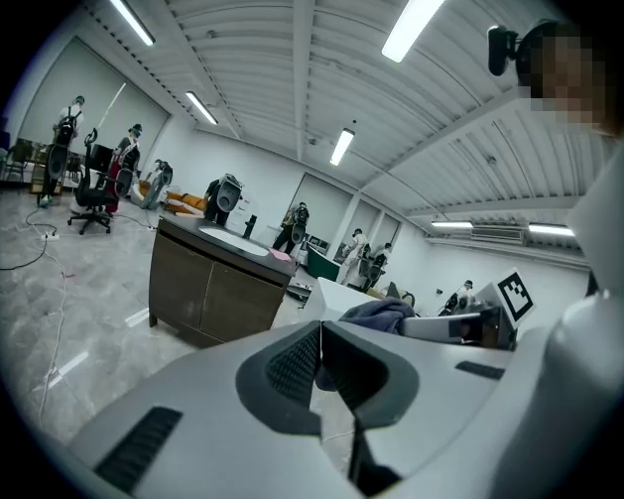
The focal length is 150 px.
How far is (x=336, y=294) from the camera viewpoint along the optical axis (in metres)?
1.304

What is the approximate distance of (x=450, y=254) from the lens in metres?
3.438

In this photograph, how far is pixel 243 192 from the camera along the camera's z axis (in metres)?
3.781

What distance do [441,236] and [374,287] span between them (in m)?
2.822

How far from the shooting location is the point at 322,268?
357.6 cm

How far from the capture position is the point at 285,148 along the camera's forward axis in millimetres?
3652

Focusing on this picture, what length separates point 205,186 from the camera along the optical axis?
362.5cm

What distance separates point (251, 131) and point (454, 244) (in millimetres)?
6387

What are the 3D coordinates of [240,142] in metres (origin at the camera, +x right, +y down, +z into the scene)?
(-2.112, -3.148, 3.631)

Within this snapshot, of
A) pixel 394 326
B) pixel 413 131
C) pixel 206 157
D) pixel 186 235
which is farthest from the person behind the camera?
pixel 206 157

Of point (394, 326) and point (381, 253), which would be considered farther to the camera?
point (381, 253)

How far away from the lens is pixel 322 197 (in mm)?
4209

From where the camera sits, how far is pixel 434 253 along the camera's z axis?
4047 millimetres

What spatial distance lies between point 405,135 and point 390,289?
2386 mm

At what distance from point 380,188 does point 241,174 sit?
3.848 metres

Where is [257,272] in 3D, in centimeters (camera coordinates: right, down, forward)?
(-26.0, 10.8, 68.6)

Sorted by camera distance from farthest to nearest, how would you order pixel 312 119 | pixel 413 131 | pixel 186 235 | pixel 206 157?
pixel 206 157 → pixel 312 119 → pixel 413 131 → pixel 186 235

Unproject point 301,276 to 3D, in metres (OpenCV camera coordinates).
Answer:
(-0.240, 0.588, 3.240)

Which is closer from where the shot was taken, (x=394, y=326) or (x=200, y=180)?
(x=394, y=326)

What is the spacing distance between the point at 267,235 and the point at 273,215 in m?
0.634

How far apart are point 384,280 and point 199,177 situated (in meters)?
6.395

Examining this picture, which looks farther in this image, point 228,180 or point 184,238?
point 228,180

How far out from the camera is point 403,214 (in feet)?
13.431
